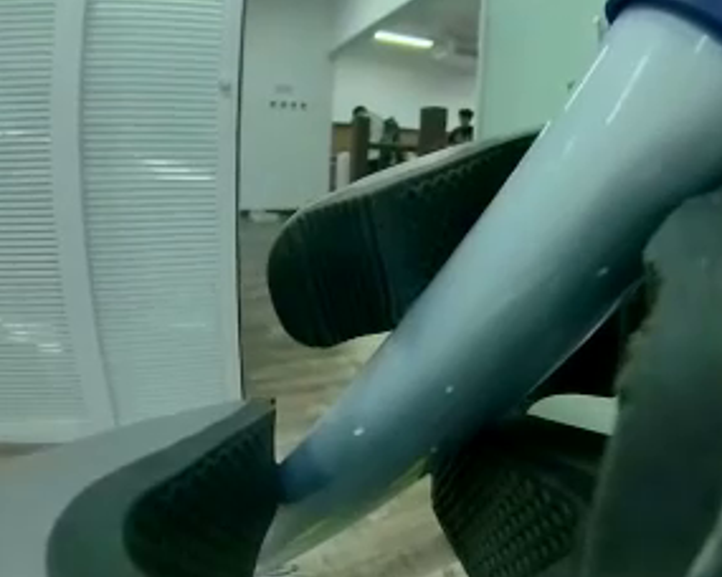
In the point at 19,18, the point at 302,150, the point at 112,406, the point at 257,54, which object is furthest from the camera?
the point at 302,150

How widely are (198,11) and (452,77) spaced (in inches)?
193.95

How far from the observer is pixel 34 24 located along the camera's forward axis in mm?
662

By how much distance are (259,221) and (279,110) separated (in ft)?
4.659

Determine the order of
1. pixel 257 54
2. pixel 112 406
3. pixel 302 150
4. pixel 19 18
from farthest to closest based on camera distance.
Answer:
1. pixel 302 150
2. pixel 257 54
3. pixel 112 406
4. pixel 19 18

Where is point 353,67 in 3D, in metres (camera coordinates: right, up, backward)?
(-0.079, 2.816, -4.356)

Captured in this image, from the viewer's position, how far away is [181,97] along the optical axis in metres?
0.900

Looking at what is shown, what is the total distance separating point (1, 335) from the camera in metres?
0.937

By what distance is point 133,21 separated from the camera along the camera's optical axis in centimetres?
76.8

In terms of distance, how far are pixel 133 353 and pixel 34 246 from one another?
443 mm

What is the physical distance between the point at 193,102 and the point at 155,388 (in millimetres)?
925

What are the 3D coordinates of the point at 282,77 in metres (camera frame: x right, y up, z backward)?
(-0.952, 2.541, -4.109)

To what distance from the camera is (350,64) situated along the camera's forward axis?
14.209ft

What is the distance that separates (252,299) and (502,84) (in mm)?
1922

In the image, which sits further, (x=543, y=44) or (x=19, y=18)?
(x=543, y=44)

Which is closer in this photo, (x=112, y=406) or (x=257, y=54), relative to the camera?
(x=112, y=406)

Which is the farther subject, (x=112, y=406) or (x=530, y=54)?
(x=112, y=406)

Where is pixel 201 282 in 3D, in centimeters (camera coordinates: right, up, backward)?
(-48.5, 0.9, -112.2)

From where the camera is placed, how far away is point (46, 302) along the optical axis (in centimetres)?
96.0

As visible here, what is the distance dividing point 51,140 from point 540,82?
4.713ft

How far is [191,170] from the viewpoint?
987mm

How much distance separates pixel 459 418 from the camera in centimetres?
8.9

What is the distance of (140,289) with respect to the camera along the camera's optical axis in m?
1.061
